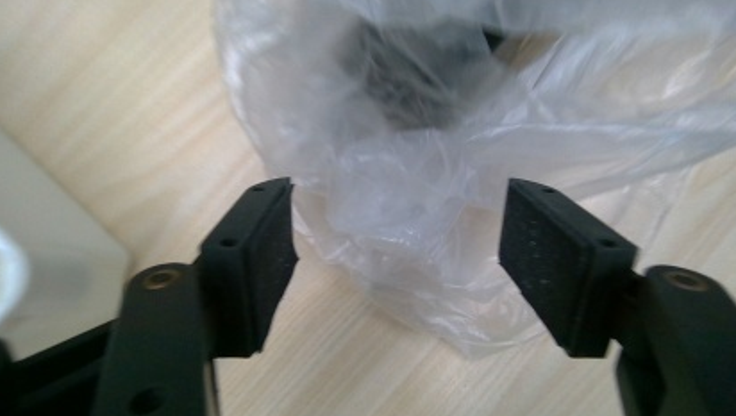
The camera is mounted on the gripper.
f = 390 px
Of the point at [49, 370] and the point at [165, 20], the more remote from the camera is the point at [165, 20].
From the lens, the point at [677, 95] is about 7.0 inches away.
Of the point at [243, 338] and the point at [136, 166], the lower depth value goes to the point at [243, 338].
distance from the point at [677, 95] to the point at [165, 20] is roughly 9.9 inches
In camera coordinates, the point at [322, 158] has a depth of 7.0 inches.
In the real scene, the point at [243, 338] and the point at [49, 370] are separated by 1.2 inches, point to point.
The camera sees the point at [154, 163] at a depth of 7.2 inches.
Straight-line distance, the point at [154, 163] to the point at [322, 158]: 3.1 inches.
